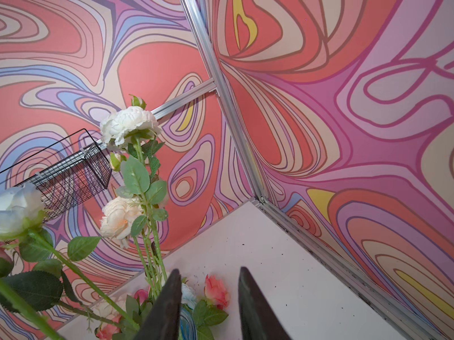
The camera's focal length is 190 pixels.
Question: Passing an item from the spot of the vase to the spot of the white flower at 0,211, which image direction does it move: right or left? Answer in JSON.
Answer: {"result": "left"}

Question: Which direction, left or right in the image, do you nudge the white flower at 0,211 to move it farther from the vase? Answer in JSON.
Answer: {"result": "left"}

